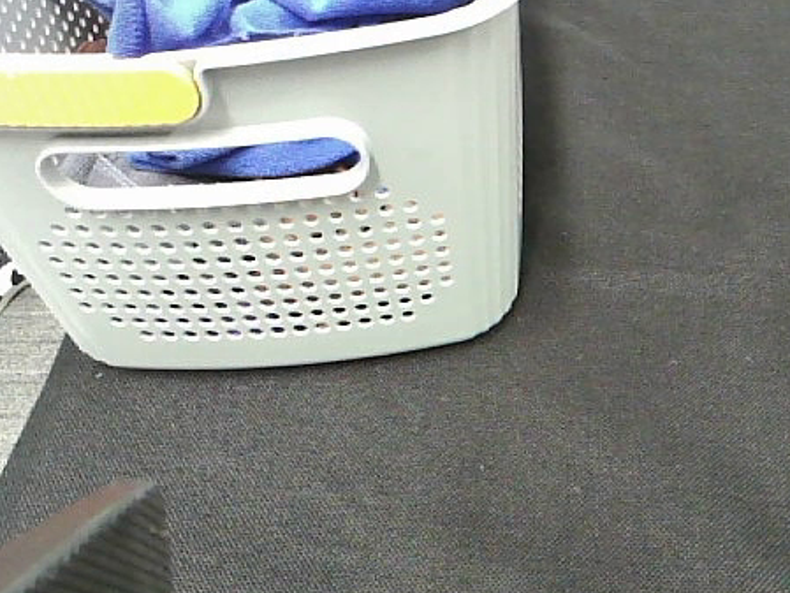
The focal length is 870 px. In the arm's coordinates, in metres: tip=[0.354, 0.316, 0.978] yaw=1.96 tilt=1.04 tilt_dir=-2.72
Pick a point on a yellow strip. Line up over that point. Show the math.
Yellow strip: at (81, 95)
Going straight down, the gripper lands: below the picture
Offset right in the picture: about -0.149 m
Offset up in the picture: about 0.191 m
Picture right, in the arm's axes = (cos(yaw), sin(yaw)) = (cos(1.96), sin(1.96)) = (-0.379, 0.925)
Picture up, in the arm's axes = (-sin(yaw), cos(yaw)) = (-0.925, -0.379)
Move = offset right * picture right + offset up * picture up = -0.149 * (-0.379, 0.925) + 0.191 * (-0.925, -0.379) = (-0.120, -0.210) m
New position = tip + move = (0.354, 0.316) + (-0.120, -0.210) = (0.234, 0.106) m
Distance to move = sqrt((-0.120)^2 + (-0.210)^2) = 0.242 m
Lined up before the move (within 0.02 m)? 0.242 >= 0.02, so no
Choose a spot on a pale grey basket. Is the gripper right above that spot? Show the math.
Pale grey basket: at (282, 271)
Going straight down, the gripper lands: below the picture
Offset right in the picture: about -0.113 m
Offset up in the picture: about 0.209 m
Picture right, in the arm's axes = (cos(yaw), sin(yaw)) = (cos(1.96), sin(1.96)) = (-0.379, 0.925)
Picture up, in the arm's axes = (-sin(yaw), cos(yaw)) = (-0.925, -0.379)
Move = offset right * picture right + offset up * picture up = -0.113 * (-0.379, 0.925) + 0.209 * (-0.925, -0.379) = (-0.150, -0.184) m
New position = tip + move = (0.354, 0.316) + (-0.150, -0.184) = (0.204, 0.132) m
Distance to move = sqrt((-0.150)^2 + (-0.184)^2) = 0.237 m
Lined up (within 0.02 m)? 0.237 >= 0.02, so no
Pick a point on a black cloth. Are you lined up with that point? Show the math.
Black cloth: at (757, 291)
Going straight down, the gripper lands: below the picture
Offset right in the picture: about 0.118 m
Offset up in the picture: about 0.256 m
Picture right, in the arm's axes = (cos(yaw), sin(yaw)) = (cos(1.96), sin(1.96)) = (-0.379, 0.925)
Picture up, in the arm's axes = (-sin(yaw), cos(yaw)) = (-0.925, -0.379)
Move = offset right * picture right + offset up * picture up = 0.118 * (-0.379, 0.925) + 0.256 * (-0.925, -0.379) = (-0.282, 0.012) m
New position = tip + move = (0.354, 0.316) + (-0.282, 0.012) = (0.072, 0.328) m
Distance to move = sqrt((-0.282)^2 + 0.012^2) = 0.282 m
Lined up (within 0.02 m)? 0.282 >= 0.02, so no
